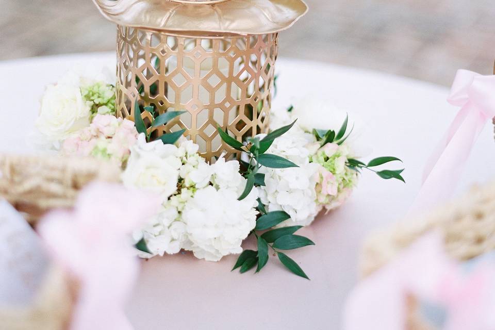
Question: gripper aperture needed for the white candle inside lantern seen at (206, 93)?
Answer: Approx. 79 mm

Question: What is the real-world size of the floral wreath at its longest?
Answer: Approx. 396 mm

